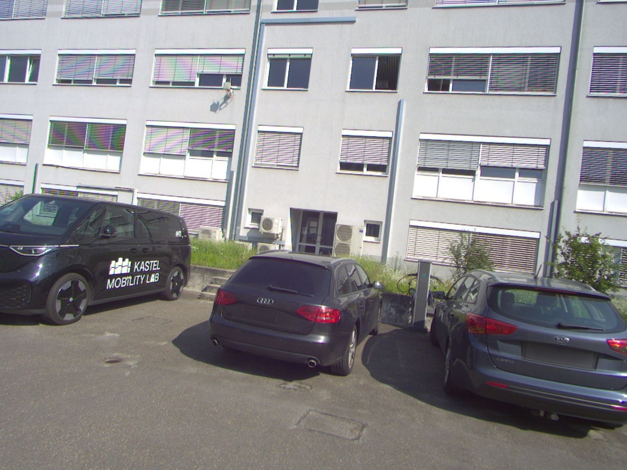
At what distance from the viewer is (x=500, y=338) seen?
385 cm

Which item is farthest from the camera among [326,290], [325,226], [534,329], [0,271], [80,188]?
[325,226]

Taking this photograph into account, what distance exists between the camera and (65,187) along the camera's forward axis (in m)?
17.5

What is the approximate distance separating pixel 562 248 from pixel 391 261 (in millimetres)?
5116

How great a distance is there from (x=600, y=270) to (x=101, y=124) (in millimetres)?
19616

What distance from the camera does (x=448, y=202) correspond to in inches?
550

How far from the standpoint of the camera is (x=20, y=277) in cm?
491

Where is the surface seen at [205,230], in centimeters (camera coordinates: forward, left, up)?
(1543, 435, 16)

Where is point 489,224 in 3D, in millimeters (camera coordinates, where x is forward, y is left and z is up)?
(13621, -6076, 338)

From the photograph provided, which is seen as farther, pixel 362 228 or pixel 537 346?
pixel 362 228

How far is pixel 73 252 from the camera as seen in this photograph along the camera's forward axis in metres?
5.41

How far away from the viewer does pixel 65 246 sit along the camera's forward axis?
538 cm

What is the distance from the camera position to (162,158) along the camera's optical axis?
1668 centimetres

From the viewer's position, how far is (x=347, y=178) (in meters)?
14.8

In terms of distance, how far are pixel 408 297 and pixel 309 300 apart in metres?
5.07

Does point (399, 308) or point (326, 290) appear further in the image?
point (399, 308)

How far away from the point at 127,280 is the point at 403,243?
996 cm

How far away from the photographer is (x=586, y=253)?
37.1ft

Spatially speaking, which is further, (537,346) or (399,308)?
(399,308)

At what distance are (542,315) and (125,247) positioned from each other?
6.21 meters

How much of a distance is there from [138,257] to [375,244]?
9.25 meters

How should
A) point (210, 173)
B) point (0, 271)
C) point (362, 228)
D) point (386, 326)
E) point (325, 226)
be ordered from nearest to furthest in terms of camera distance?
1. point (0, 271)
2. point (386, 326)
3. point (362, 228)
4. point (210, 173)
5. point (325, 226)

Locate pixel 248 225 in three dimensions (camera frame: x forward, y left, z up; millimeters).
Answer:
(15638, 2656, 374)
